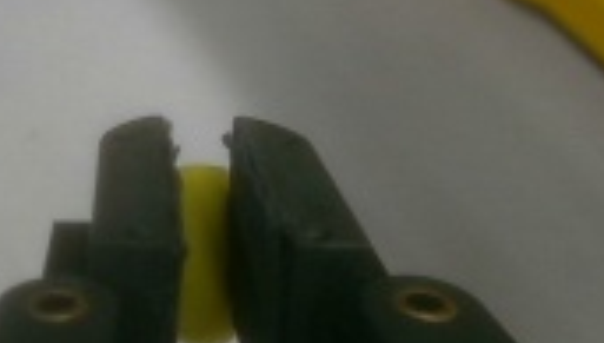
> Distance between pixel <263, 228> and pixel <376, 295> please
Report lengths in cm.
1.5 cm
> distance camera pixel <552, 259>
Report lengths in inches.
8.1 in
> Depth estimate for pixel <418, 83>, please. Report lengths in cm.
22.6 cm
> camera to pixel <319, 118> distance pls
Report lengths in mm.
213 mm
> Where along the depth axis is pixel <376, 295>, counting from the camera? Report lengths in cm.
7.6 cm
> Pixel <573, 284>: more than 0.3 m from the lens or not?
no
